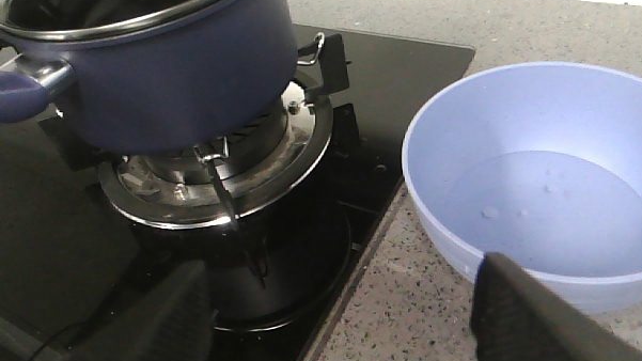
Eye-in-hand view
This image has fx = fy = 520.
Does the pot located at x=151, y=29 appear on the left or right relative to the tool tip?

Left.

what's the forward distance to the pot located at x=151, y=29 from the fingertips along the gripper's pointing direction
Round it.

16 cm.

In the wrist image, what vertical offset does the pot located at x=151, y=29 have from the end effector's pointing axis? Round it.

Up 4 cm.

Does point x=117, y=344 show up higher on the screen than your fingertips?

No.

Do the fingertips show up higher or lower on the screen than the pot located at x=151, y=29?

Lower.

